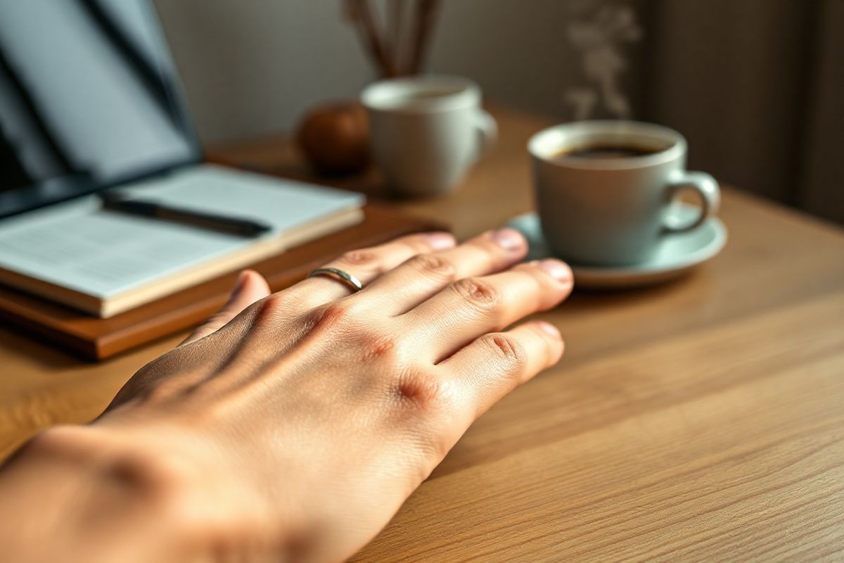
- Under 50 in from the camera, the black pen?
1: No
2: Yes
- 2
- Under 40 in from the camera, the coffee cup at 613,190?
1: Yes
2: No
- 1
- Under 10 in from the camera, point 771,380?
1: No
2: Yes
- 1
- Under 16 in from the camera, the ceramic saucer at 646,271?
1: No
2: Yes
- 1
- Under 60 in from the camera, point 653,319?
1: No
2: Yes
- 2
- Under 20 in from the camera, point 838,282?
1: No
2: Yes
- 1
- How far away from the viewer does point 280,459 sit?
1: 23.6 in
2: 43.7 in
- 1
